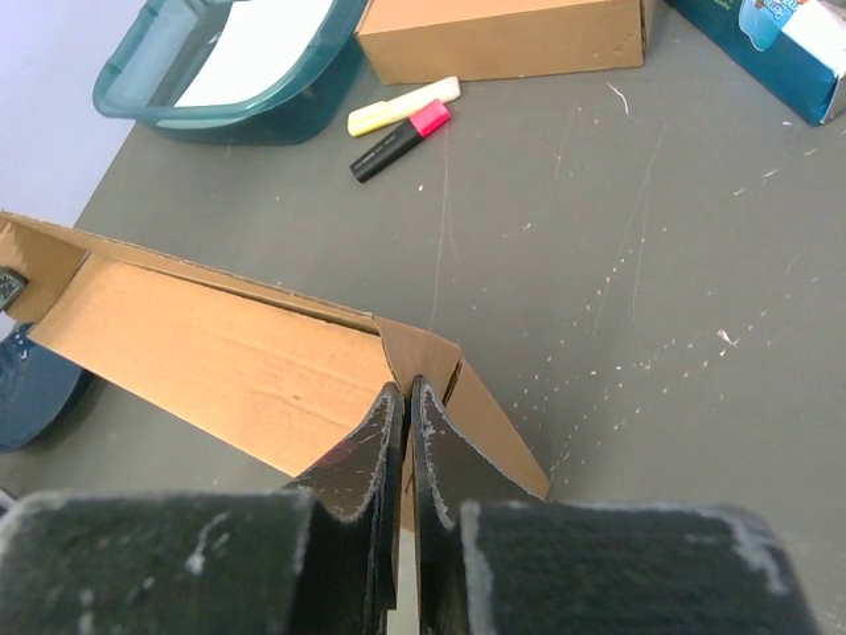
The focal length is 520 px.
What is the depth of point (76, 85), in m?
0.699
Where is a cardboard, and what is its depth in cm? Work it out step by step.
Position in the image: (274, 369)
Endpoints: (245, 451), (290, 293)
Size in the image = √((290 - 245)² + (451 - 293)²) = 164 px
True size ≈ 6.3 cm
Depth = focal length × true size / size in the image = 520 × 6.3 / 164 = 20.0 cm
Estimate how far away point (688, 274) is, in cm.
34.1
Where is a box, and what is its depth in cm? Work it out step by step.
Position in the image: (415, 42)
Endpoints: (360, 41), (645, 41)
Size in the image = 645 - 360 = 285 px
True size ≈ 25.9 cm
Depth = focal length × true size / size in the image = 520 × 25.9 / 285 = 47.3 cm
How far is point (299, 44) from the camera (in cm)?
55.1
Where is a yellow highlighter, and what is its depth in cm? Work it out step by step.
Position in the image: (377, 115)
Endpoints: (348, 127), (459, 84)
Size in the image = √((459 - 348)² + (127 - 84)²) = 119 px
True size ≈ 11.7 cm
Depth = focal length × true size / size in the image = 520 × 11.7 / 119 = 51.1 cm
